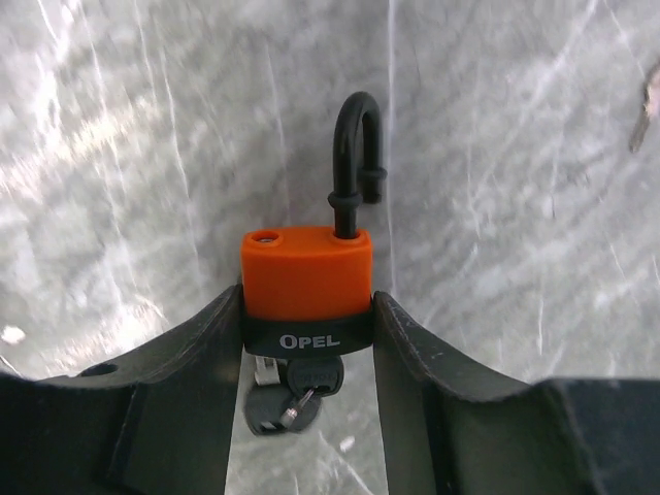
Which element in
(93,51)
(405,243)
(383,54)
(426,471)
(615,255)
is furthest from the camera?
(615,255)

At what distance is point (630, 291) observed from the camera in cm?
20.3

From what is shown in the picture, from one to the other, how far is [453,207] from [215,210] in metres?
0.09

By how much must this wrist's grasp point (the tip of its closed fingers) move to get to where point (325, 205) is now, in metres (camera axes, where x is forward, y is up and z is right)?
(0.001, 0.034, 0.005)

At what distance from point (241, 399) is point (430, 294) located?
0.09 metres

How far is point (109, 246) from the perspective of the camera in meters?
0.14

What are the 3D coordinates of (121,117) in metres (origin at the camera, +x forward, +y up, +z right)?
(0.125, 0.042, -0.065)

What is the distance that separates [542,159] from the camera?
0.17m

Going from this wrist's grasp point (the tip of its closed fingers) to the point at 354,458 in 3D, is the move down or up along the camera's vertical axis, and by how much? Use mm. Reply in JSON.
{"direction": "down", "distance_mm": 83}

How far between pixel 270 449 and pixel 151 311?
84 mm

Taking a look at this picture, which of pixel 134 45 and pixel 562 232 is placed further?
pixel 562 232

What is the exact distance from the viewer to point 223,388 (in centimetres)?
10.6

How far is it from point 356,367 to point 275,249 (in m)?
0.08

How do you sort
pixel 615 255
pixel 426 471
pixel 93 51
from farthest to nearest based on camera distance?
pixel 615 255
pixel 93 51
pixel 426 471

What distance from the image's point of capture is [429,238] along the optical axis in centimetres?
16.5

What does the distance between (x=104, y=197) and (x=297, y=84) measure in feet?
0.24

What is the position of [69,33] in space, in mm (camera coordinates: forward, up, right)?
(115, 63, -75)

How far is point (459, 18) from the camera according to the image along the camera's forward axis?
5.53 inches

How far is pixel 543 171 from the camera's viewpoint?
0.17 meters

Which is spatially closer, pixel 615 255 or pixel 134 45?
pixel 134 45

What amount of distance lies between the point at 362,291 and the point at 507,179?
0.08 metres

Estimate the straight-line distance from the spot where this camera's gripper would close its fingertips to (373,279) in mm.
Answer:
29

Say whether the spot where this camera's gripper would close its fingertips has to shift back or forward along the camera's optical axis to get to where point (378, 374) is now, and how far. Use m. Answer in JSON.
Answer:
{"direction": "back", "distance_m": 0.030}

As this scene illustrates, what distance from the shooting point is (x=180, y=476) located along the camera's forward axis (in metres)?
0.08

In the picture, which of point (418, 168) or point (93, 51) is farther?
point (418, 168)

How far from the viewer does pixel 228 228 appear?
14.4 cm

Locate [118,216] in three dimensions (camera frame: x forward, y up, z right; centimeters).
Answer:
(13.4, 1.1, -7.0)
